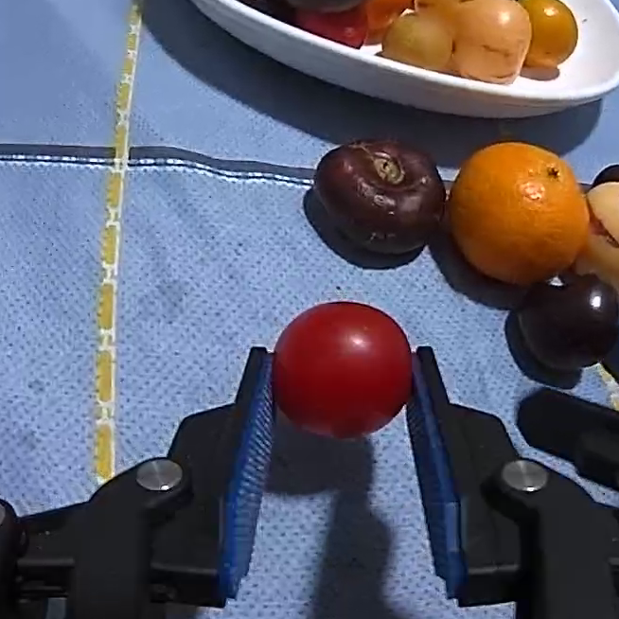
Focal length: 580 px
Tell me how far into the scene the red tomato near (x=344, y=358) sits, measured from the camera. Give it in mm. Roughly 105 mm
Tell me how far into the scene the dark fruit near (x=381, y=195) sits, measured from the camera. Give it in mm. Roughly 174 mm
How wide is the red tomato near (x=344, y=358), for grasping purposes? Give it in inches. Roughly 1.1 in
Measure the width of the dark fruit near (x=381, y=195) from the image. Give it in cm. Roughly 4.0 cm
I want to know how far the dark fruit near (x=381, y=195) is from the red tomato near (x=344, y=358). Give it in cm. Roughly 7.8 cm
